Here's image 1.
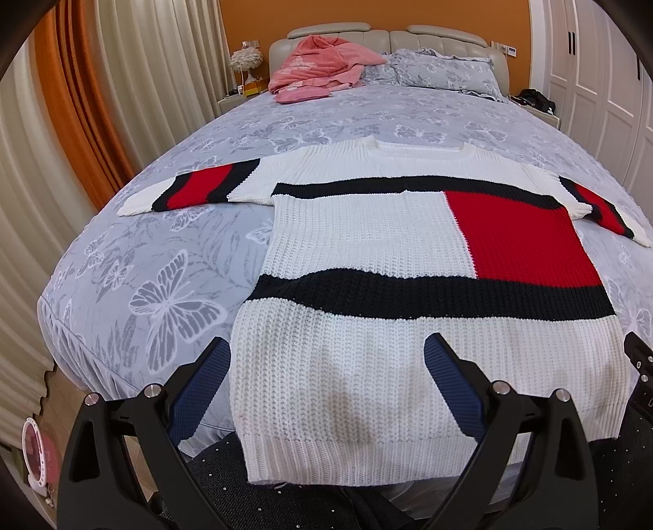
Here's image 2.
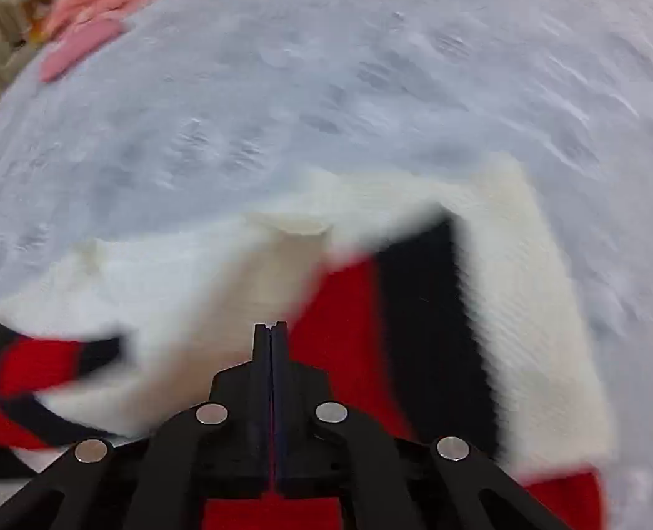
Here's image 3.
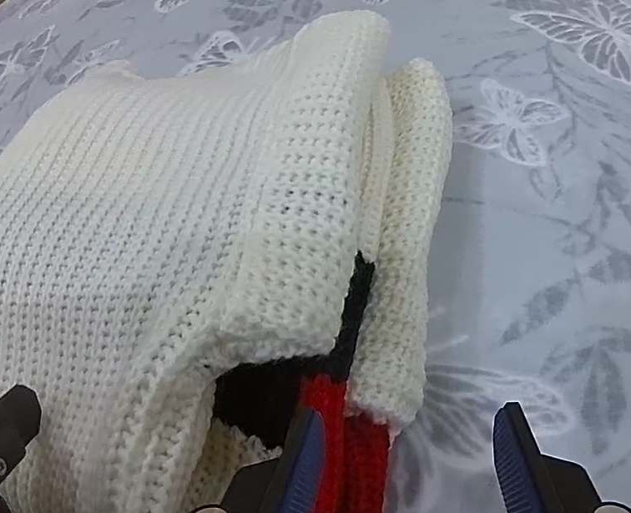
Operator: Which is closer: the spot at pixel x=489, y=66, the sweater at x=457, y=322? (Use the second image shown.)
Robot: the sweater at x=457, y=322
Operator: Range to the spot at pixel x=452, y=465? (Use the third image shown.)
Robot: 169 millimeters
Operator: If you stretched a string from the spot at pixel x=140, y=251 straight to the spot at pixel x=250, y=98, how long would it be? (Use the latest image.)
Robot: 85 millimeters
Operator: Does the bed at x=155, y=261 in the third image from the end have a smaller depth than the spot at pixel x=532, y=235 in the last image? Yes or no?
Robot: no
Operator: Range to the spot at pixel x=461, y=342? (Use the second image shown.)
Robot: 190 millimeters
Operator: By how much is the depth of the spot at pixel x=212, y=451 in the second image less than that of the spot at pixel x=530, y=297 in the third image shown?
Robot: 131 millimeters
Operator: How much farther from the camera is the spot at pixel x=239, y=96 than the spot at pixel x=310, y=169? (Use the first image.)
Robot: 1302 millimeters
